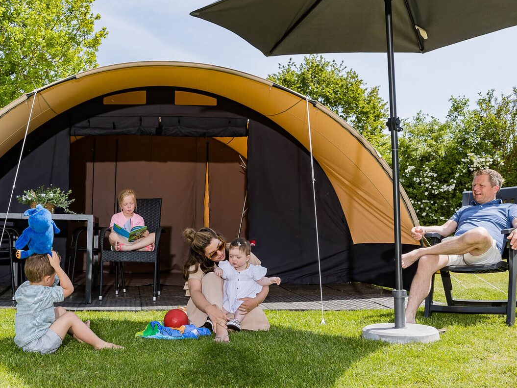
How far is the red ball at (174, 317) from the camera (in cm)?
324.0
